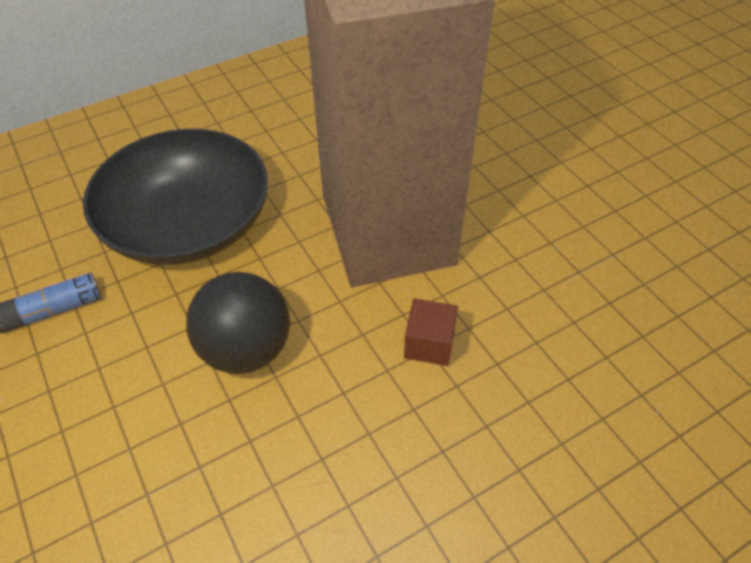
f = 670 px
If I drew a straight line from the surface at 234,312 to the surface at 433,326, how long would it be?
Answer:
13 cm
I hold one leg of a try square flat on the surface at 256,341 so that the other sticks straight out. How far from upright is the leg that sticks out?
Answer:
64°
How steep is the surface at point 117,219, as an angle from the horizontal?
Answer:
38°
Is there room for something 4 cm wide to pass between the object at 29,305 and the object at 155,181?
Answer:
nope
